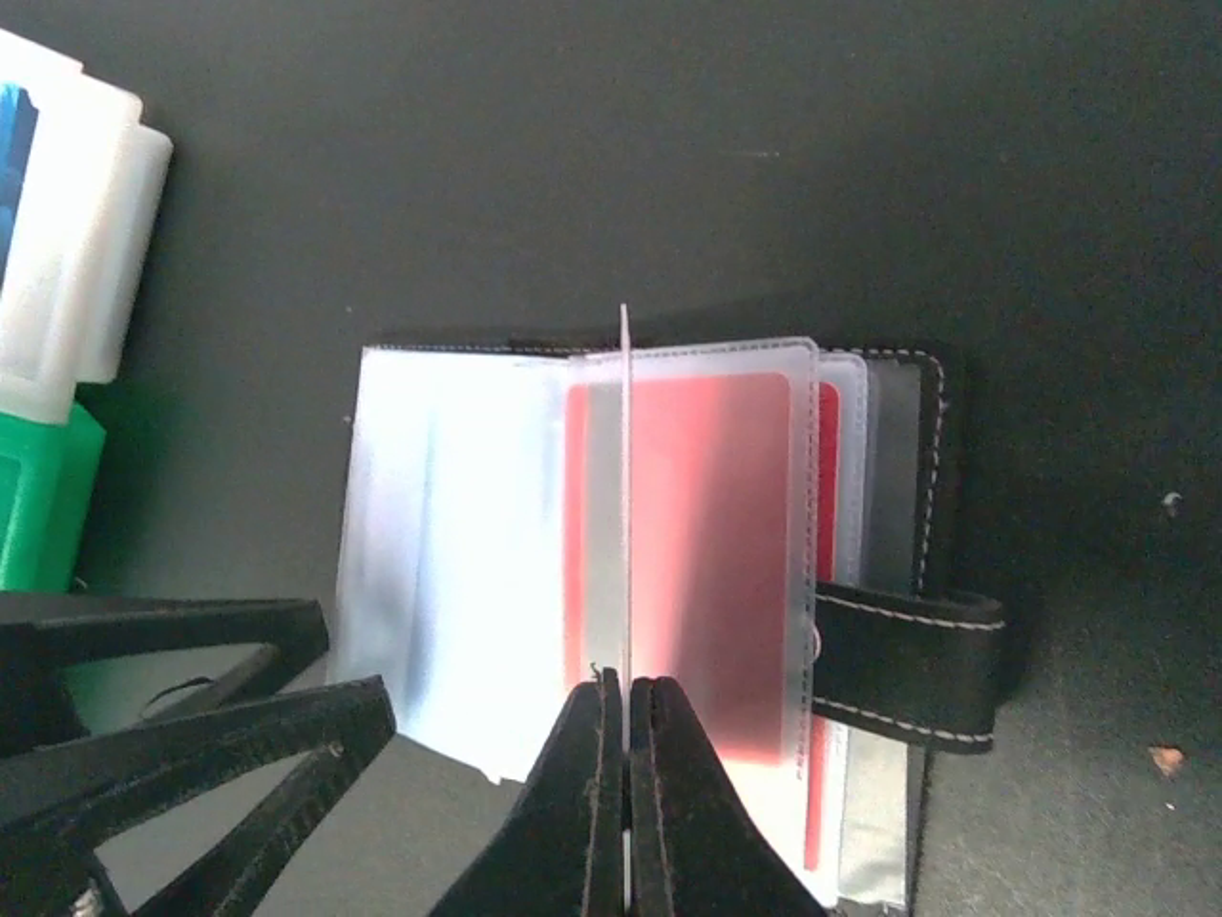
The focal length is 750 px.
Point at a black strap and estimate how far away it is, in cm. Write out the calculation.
Pixel: (905, 669)
Edge pixels: (818, 662), (997, 675)
Size in the image = √((997 − 818)² + (675 − 662)²) = 179 px
Real size ≈ 2.6 cm
Distance from the camera = focal length × real size / size in the image = 750 × 2.6 / 179 = 10.9 cm
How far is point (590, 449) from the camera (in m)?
0.15
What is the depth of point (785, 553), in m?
0.13
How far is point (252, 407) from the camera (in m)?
0.25
